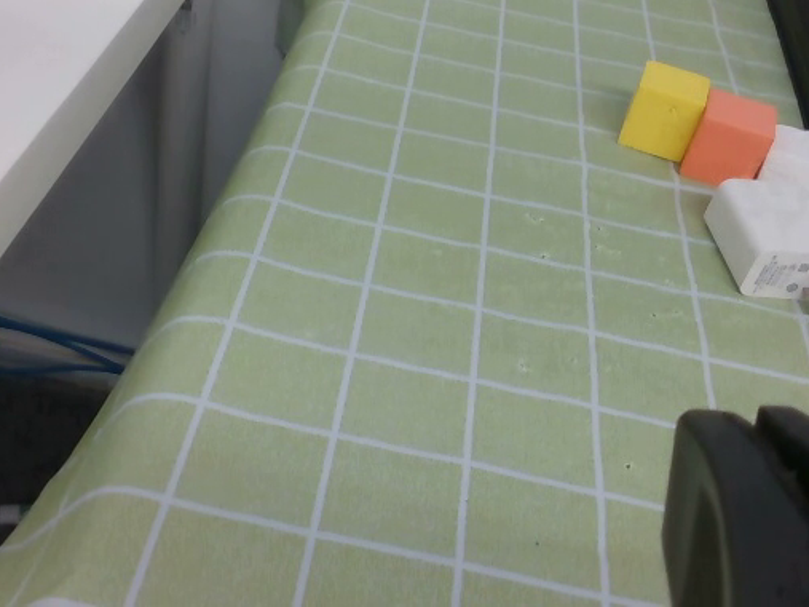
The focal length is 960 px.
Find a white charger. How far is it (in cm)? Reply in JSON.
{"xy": [773, 235], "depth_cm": 43.0}
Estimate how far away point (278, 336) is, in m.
0.37
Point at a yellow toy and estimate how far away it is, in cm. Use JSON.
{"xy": [667, 107], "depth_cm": 49.6}
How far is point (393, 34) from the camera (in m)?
0.57
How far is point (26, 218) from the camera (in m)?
0.41
